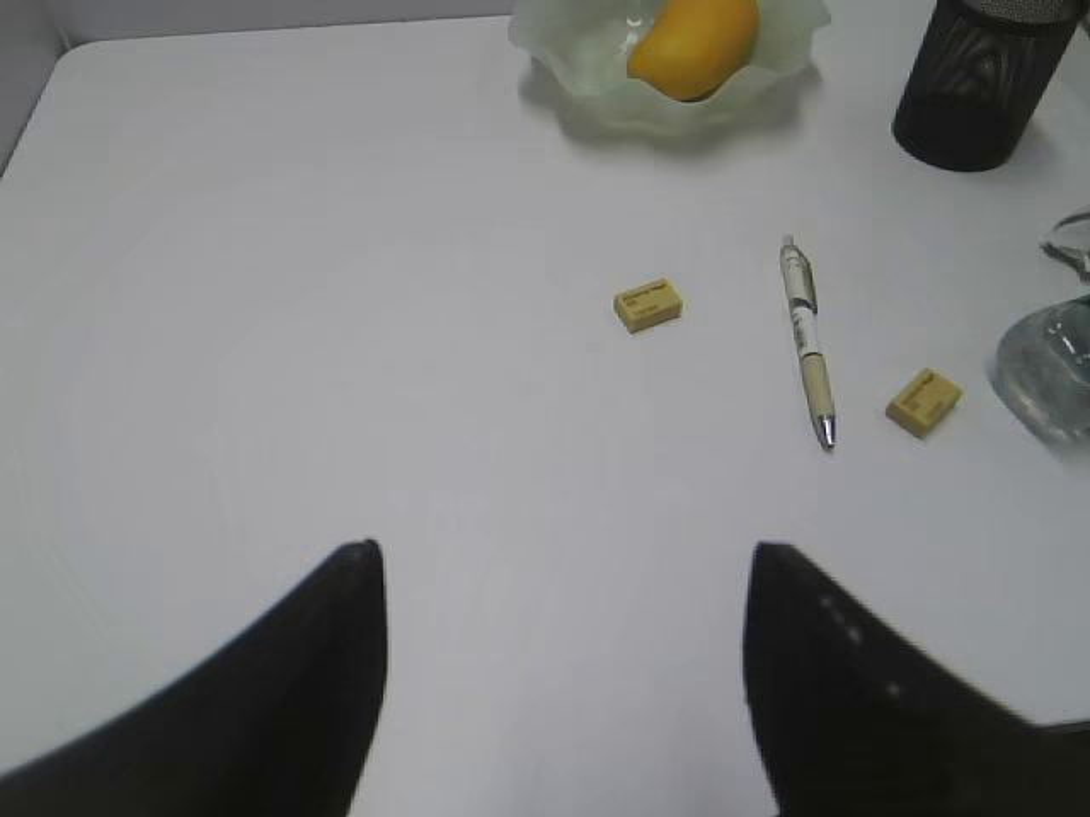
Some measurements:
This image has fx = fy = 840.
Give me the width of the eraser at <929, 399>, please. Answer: about 21 millimetres
